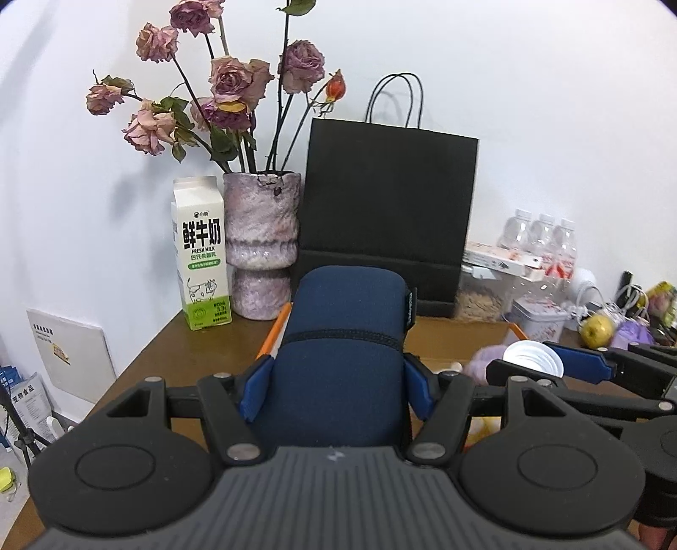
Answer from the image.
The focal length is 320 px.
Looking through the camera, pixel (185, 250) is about 42 cm away.
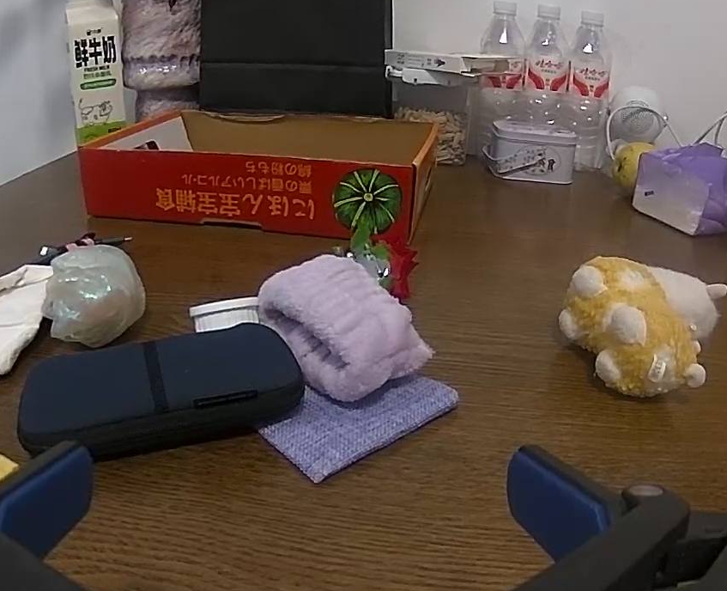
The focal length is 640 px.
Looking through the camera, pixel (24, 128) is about 101 cm away.
